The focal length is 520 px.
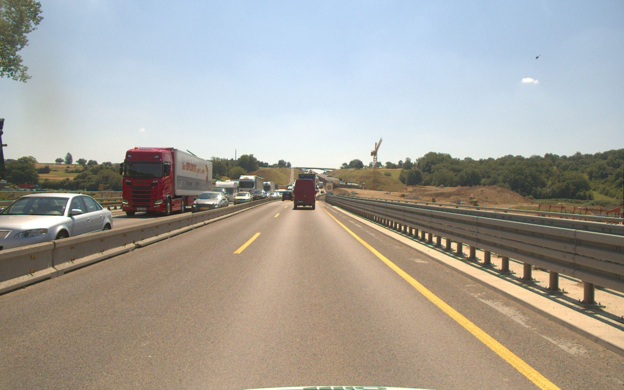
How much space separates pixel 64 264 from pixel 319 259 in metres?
5.44

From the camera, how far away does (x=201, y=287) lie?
8517mm

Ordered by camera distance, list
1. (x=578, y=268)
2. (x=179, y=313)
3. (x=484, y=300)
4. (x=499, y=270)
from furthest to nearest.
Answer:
(x=499, y=270), (x=484, y=300), (x=578, y=268), (x=179, y=313)

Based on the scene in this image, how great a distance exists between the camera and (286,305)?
23.6ft

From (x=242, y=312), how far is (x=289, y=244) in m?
8.93

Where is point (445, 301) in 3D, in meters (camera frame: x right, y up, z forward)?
(1.88, -1.52, 7.67)

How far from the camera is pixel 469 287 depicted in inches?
351

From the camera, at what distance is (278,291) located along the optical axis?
8.26m

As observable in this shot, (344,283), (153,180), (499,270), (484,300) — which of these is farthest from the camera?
(153,180)

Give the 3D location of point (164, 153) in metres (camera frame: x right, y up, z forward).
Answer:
(-9.14, 2.21, 31.51)

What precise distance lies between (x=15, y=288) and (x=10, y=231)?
11.5ft

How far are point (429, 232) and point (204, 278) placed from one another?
875 cm

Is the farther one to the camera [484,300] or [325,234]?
[325,234]

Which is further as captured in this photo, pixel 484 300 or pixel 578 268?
pixel 484 300

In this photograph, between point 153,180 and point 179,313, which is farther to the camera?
point 153,180

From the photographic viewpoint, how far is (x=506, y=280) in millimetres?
9139

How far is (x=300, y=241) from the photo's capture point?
55.3 feet

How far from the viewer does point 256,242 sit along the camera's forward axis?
53.1 feet

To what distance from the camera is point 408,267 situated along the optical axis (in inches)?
443

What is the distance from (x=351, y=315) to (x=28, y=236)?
7.71 meters

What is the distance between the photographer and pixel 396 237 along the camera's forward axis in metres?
18.0

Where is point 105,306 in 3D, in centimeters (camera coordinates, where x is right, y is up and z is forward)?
(-286, -147, 709)

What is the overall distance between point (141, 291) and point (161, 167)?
1025 inches
